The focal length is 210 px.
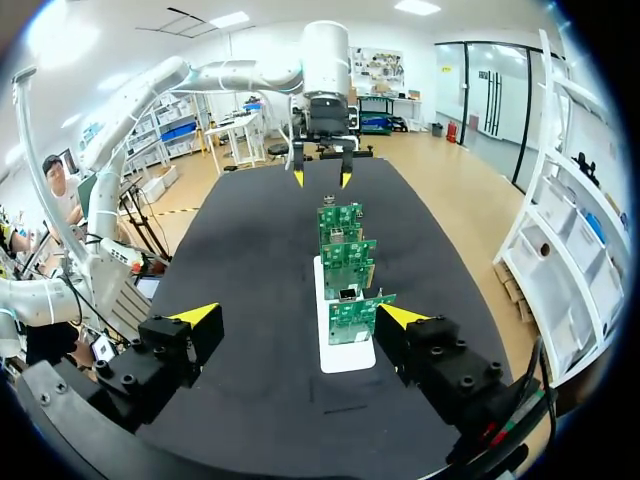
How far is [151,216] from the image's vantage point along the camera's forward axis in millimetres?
2106

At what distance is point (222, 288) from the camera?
38.7 cm

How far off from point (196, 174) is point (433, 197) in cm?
316.2

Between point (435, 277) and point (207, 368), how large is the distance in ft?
1.423

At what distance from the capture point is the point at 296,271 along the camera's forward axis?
0.403 m

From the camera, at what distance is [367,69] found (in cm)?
312.6

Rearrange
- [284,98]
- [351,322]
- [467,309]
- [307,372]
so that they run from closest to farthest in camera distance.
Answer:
1. [351,322]
2. [307,372]
3. [467,309]
4. [284,98]

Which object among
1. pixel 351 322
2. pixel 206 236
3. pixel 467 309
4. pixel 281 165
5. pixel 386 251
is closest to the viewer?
pixel 351 322

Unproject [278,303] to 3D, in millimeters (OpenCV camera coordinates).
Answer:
(-51, 121, 353)

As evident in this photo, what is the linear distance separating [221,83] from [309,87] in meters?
0.207

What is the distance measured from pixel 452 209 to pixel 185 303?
6.938ft

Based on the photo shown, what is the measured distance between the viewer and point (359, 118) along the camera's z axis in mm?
3386

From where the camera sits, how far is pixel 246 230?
20.49 inches

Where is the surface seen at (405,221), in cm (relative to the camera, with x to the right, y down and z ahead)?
(23.9, -3.1, 47.8)

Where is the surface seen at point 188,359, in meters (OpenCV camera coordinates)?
(-0.046, 0.049, 0.062)

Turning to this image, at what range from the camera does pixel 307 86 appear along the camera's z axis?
1.116 feet

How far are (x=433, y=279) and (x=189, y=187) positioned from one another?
2932mm

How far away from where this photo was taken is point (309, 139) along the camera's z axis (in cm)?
41.3

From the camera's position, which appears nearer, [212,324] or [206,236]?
[212,324]

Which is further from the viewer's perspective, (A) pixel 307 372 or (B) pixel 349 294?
(A) pixel 307 372

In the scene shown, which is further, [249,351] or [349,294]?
[249,351]

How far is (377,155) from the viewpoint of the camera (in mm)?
2712

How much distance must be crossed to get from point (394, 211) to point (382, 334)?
47.0 centimetres
